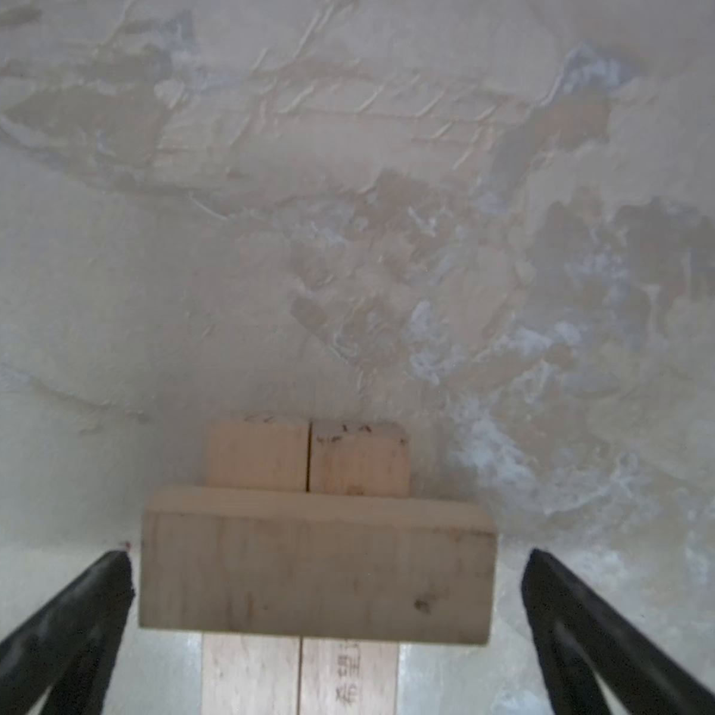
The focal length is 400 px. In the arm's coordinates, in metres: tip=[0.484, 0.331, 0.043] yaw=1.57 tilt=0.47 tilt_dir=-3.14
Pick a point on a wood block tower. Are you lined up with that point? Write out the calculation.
Wood block tower: pixel (317, 557)
Where the gripper would land: (323, 582)
Gap right in the image ≈ -0.002 m
Gap up in the image ≈ 0.010 m
Image right, in the arm's axes = (cos(yaw), sin(yaw)) = (cos(1.57), sin(1.57)) = (0.001, 1.000)
Image up, in the arm's axes = (-sin(yaw), cos(yaw)) = (-1.000, 0.001)
Move = gap right · image right + gap up · image up = -0.002 · (0.001, 1.000) + 0.010 · (-1.000, 0.001) = (-0.010, -0.002) m
New position = tip + move = (0.484, 0.331) + (-0.010, -0.002) = (0.474, 0.329) m
Length of the move = √((-0.010)² + (-0.002)²) = 0.010 m
Lined up (within 0.02 m)? 0.010 < 0.02, so yes
